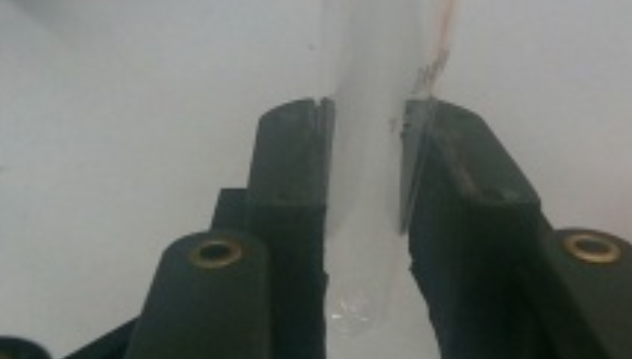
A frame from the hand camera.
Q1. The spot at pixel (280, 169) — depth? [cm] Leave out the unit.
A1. 8.5

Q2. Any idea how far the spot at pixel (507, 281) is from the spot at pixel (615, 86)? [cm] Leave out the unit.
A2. 16.5

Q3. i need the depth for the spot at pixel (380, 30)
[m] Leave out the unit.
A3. 0.075

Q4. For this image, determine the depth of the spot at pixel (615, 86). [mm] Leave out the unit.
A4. 216

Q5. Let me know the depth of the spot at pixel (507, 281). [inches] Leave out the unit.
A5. 3.1

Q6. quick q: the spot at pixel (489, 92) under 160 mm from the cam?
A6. no

